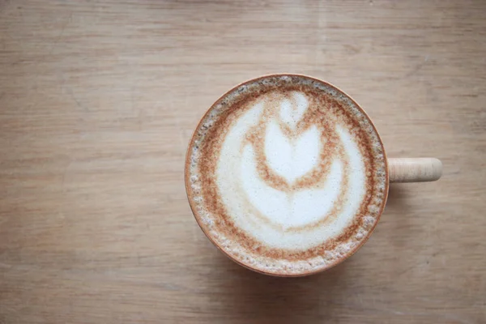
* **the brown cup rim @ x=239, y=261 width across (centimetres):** 9
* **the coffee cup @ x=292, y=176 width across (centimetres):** 9
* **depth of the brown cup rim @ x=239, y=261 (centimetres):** 26
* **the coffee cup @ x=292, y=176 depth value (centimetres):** 27
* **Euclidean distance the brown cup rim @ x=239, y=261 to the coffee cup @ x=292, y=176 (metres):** 0.04
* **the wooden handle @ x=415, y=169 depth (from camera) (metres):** 0.27
